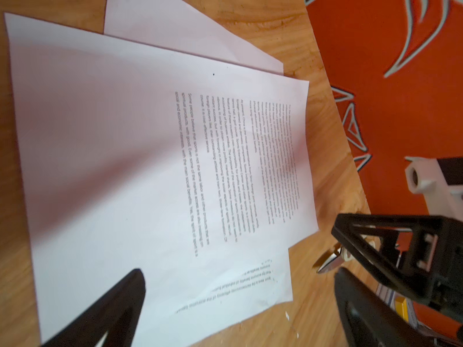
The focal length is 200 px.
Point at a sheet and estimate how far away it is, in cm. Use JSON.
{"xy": [117, 118], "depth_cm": 14.8}
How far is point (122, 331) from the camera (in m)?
0.08
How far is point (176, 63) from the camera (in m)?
0.18
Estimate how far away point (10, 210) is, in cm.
11.1
